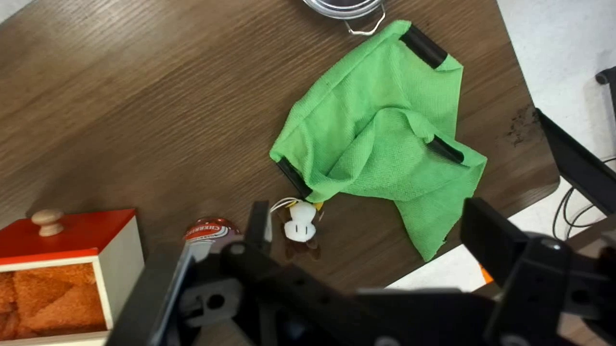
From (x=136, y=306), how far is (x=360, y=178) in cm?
29.2

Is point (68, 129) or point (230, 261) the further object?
point (68, 129)

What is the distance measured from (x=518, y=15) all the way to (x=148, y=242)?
3.840ft

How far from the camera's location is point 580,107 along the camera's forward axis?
117.1 cm

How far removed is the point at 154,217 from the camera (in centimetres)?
38.6

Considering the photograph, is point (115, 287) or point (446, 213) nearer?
point (115, 287)

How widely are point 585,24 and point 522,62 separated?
206 mm

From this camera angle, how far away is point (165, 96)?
34.8 centimetres

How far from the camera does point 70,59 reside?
0.330 meters

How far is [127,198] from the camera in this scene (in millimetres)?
376

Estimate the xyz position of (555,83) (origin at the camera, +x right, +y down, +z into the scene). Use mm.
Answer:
(793, -292, 1133)

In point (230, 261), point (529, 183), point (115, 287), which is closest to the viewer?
point (230, 261)

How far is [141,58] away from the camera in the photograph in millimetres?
335

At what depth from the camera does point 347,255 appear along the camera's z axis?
0.422 m

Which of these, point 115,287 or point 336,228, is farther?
point 336,228

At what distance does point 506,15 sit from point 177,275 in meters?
1.238

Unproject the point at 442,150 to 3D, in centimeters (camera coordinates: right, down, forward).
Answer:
(13.7, -2.4, 35.8)

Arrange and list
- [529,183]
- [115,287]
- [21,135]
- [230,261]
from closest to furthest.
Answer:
1. [230,261]
2. [115,287]
3. [21,135]
4. [529,183]

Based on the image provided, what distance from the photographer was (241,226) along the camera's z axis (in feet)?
1.318

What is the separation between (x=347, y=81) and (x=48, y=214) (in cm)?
29.7

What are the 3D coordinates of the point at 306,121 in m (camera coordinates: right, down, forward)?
(-0.001, -0.054, 0.357)

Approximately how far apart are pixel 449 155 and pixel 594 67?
112.8 cm

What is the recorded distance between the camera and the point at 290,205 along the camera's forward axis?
38.4 cm
